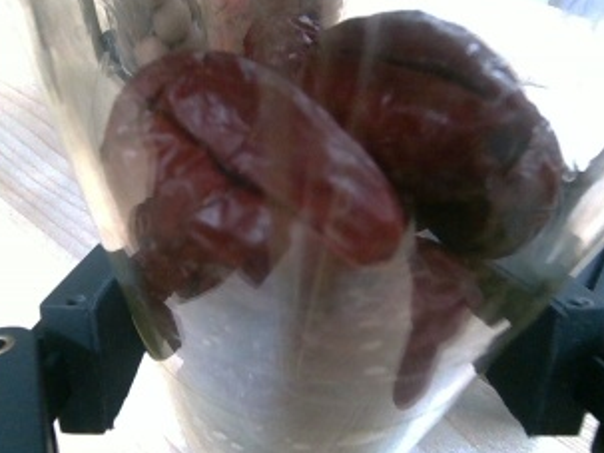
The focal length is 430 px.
Prompt: Give the depth of the point at column 28, row 52 relative to the camera.
Response: 25.2 cm.

Prompt: How far back from the lens is the point at column 26, row 236?
Response: 16.8 cm.

Prompt: distance camera the point at column 58, row 274
Response: 15.9 cm.

Prompt: I want the one farther from the camera, the point at column 42, row 256 or the point at column 78, row 394.
Response: The point at column 42, row 256.

Prompt: Which has the larger distance to the camera, the point at column 76, row 170 or the point at column 28, row 258?
Response: The point at column 76, row 170.

